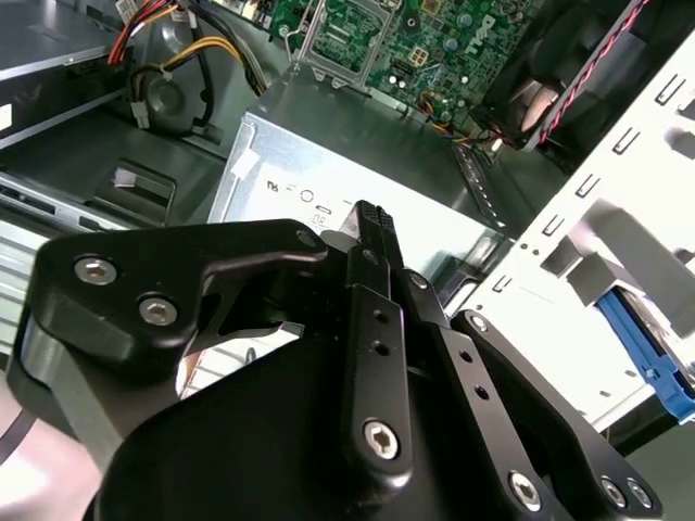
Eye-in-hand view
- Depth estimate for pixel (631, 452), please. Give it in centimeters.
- 188.5 cm
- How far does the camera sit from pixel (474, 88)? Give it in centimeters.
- 30.7 cm
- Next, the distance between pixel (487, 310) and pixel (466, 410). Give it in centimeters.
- 15.4 cm
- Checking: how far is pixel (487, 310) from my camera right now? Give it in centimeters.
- 22.3 cm
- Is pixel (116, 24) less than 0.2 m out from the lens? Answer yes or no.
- no
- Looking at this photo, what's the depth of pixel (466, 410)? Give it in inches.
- 3.1 in
